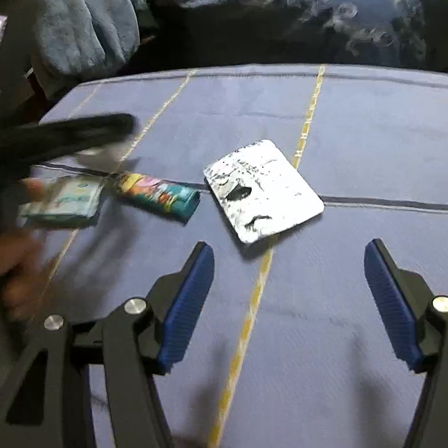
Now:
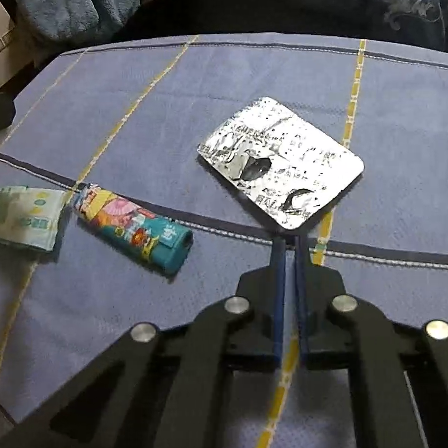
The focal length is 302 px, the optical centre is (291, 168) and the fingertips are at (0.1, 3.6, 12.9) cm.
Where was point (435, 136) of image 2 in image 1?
[371, 126]
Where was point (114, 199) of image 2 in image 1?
[144, 177]
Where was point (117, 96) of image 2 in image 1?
[138, 114]
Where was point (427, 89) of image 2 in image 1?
[368, 96]
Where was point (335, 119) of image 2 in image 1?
[296, 122]
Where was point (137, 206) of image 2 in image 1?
[161, 180]
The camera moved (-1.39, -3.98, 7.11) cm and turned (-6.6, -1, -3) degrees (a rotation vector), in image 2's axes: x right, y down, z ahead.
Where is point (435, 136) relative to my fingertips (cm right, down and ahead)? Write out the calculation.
Same point in image 1: (371, 126)
Lens distortion: too large to triangulate
Depth: about 17.0 cm
Right of the camera: about 8.8 cm
Down from the camera: about -2.0 cm
Offset = (right, down, depth) - fingertips = (8.8, -2.0, 17.0) - (0.1, 3.6, 12.9) = (8.7, -5.6, 4.1) cm
Between the fingers? no
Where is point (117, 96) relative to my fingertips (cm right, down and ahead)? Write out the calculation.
Same point in image 1: (138, 114)
Lens distortion: too large to triangulate
Depth: about 21.5 cm
Right of the camera: about -14.4 cm
Down from the camera: about -6.0 cm
Offset = (right, down, depth) - fingertips = (-14.4, -6.0, 21.5) - (0.1, 3.6, 12.9) = (-14.5, -9.6, 8.6) cm
Between the fingers? no
